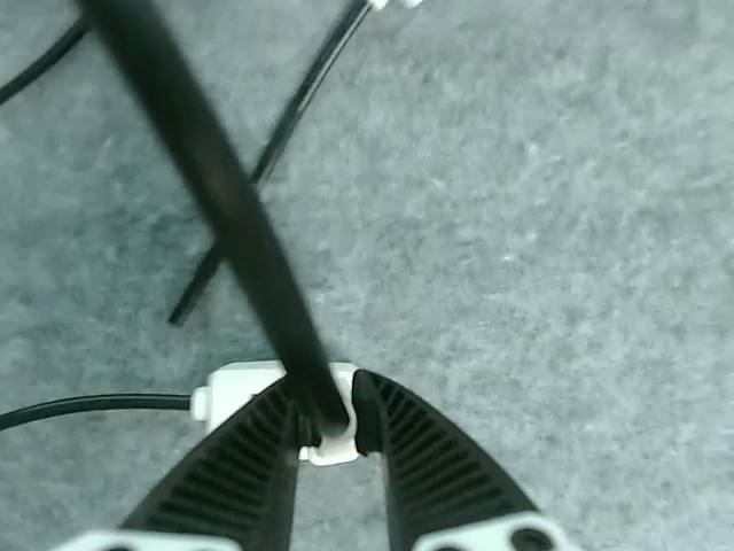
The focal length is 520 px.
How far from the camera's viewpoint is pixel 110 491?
7.62 inches

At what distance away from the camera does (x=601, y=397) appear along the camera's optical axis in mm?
177

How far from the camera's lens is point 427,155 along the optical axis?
17.5 cm

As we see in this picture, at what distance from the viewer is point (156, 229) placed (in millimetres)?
184

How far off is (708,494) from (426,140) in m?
0.15

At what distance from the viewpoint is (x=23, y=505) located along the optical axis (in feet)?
0.65

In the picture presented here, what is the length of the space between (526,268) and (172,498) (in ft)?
0.43

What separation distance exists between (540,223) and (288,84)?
9.8 centimetres

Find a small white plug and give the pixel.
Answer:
(334, 451)

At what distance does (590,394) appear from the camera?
17.7 cm

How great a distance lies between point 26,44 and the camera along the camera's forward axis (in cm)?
18.4

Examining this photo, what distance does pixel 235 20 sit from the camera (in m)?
0.18

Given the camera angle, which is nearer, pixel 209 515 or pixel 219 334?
pixel 209 515

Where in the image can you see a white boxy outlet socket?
(247, 385)

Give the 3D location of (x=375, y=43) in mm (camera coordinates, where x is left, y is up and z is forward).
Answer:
(2, 79, 175)

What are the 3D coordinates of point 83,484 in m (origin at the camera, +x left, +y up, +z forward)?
(0.111, -0.078, 0.194)

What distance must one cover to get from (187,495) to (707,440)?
0.17 metres

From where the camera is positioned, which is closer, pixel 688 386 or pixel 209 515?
pixel 209 515
